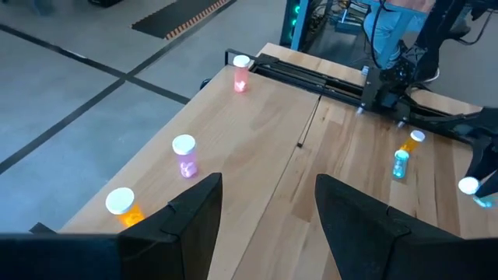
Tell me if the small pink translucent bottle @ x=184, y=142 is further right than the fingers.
no

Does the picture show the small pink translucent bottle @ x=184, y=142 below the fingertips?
no

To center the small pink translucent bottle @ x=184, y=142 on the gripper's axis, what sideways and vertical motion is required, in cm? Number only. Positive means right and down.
-9.0, 4.7

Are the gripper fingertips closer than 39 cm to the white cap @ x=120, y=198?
yes

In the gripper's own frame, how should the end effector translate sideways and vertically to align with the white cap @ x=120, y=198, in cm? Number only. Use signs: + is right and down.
-13.9, 8.1

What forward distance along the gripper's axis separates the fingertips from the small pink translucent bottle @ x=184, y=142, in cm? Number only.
18.4

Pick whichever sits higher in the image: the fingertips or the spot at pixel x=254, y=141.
the spot at pixel x=254, y=141

